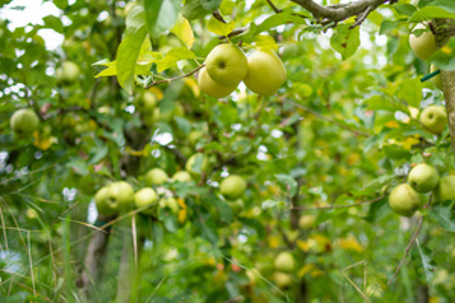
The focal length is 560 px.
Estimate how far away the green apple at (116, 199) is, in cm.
238.5
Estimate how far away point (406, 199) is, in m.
1.68
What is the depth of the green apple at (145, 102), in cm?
291.8
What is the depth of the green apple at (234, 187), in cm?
262.9
